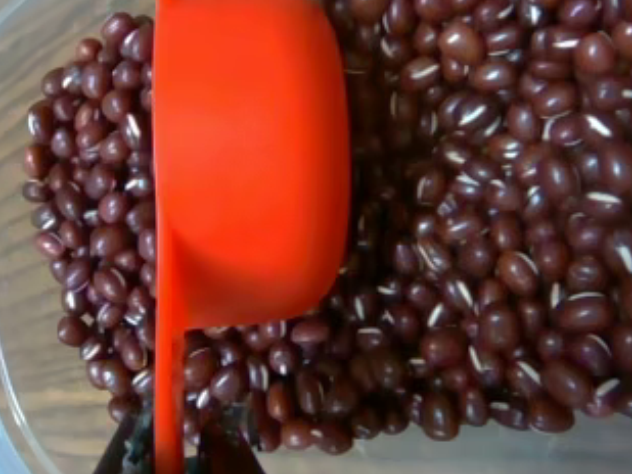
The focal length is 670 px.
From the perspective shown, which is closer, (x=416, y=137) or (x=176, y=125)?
(x=176, y=125)

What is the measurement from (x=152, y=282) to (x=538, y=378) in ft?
0.230

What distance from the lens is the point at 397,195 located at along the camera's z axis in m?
0.125

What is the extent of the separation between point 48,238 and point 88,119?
1.11 inches

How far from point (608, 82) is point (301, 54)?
4.6 cm

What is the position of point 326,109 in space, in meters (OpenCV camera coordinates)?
(0.001, -0.019, 0.102)

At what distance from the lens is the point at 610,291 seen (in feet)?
0.363

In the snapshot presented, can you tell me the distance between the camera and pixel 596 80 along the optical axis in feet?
0.357

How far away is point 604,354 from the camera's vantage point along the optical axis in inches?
4.26

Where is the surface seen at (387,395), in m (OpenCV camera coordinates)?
(0.012, 0.028, 0.125)

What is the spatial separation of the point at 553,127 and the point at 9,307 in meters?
0.188

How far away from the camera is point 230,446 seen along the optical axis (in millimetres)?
79

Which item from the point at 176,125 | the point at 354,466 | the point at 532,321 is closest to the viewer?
the point at 176,125

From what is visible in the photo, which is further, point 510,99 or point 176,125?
point 510,99

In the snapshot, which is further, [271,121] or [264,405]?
[264,405]

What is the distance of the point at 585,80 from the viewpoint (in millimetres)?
111

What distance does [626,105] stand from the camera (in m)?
0.109

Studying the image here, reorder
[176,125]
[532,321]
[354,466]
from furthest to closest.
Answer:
1. [354,466]
2. [532,321]
3. [176,125]

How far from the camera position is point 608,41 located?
0.106 meters

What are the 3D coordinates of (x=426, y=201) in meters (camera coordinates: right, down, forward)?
(0.019, -0.007, 0.124)

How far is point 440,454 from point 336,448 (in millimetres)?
45

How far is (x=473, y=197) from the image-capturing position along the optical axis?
0.121m

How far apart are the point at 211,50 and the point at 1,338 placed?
176 mm
